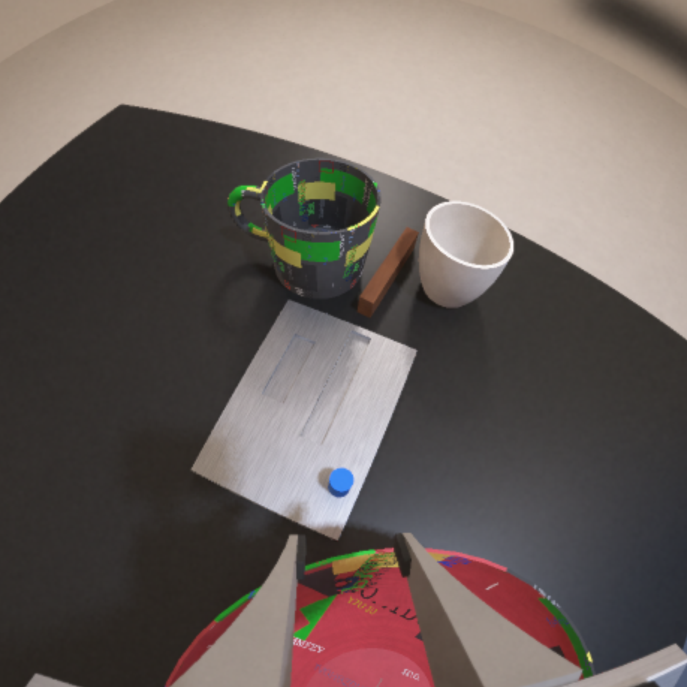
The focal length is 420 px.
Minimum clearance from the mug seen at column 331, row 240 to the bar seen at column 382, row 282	1 cm
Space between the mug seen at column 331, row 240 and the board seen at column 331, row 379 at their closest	1 cm
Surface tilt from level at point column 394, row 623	42°
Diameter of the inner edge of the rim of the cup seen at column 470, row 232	6 cm
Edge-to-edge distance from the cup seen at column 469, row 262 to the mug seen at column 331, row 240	3 cm
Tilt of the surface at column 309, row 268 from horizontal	86°
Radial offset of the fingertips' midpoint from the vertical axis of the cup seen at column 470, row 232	22 cm
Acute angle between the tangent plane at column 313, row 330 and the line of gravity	89°
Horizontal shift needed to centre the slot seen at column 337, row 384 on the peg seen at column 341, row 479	7 cm
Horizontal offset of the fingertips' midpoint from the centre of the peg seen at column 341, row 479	4 cm
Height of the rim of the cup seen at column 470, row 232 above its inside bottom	6 cm
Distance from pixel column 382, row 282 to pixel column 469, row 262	8 cm
